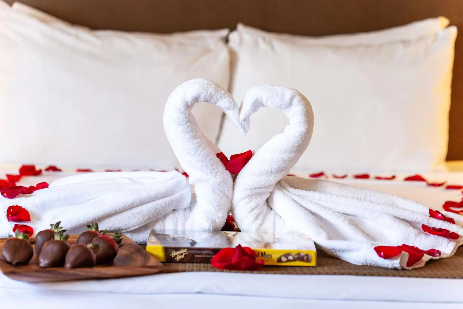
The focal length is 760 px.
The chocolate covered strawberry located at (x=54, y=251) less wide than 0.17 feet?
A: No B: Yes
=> B: Yes
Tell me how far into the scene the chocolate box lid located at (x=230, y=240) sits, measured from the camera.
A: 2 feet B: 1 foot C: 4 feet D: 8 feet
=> C: 4 feet
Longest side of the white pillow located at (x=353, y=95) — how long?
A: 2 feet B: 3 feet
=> A: 2 feet
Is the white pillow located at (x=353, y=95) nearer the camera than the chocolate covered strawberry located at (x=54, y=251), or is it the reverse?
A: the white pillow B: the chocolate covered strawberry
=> B: the chocolate covered strawberry
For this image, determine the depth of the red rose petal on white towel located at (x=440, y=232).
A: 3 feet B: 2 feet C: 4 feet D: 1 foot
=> C: 4 feet
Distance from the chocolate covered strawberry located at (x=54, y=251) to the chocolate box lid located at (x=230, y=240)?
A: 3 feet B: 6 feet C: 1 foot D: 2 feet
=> C: 1 foot
